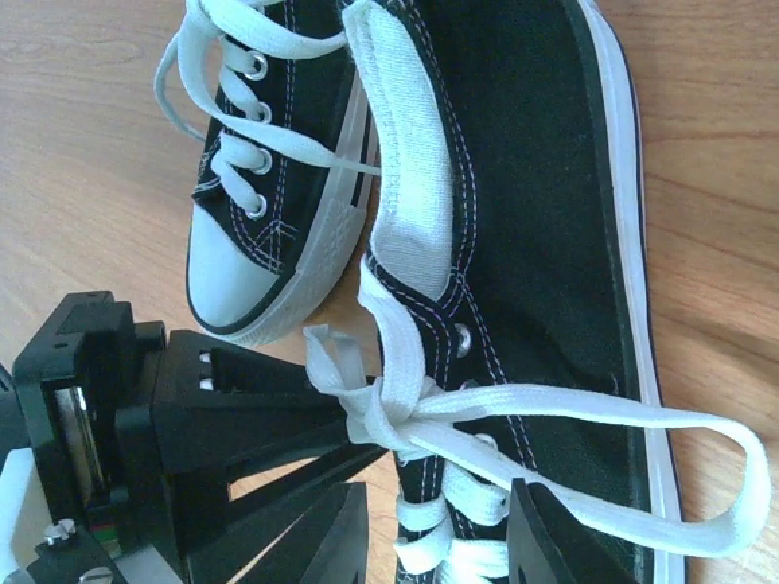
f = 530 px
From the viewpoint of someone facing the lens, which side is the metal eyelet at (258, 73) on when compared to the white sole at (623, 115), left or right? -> right
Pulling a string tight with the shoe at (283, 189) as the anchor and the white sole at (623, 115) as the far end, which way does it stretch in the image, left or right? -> right
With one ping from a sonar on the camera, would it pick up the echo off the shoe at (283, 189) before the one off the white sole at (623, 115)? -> no
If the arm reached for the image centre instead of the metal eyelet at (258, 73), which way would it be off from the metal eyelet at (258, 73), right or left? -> right
